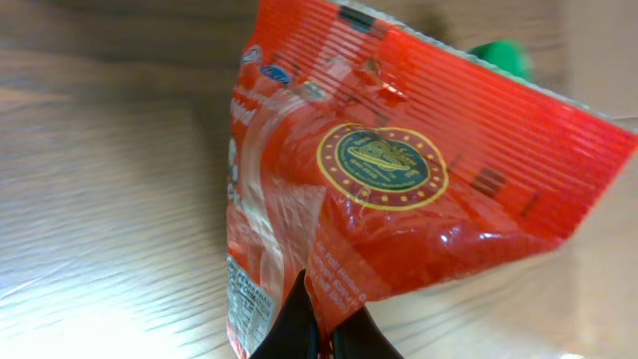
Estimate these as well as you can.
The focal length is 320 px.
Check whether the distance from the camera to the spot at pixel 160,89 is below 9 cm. no
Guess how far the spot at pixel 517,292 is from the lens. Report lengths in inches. 16.8 in
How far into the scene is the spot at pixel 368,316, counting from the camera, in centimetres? 6.6 cm
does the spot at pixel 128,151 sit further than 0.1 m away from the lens yes
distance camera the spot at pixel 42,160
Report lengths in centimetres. 16.4 cm
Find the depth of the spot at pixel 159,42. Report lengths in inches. 7.5 in
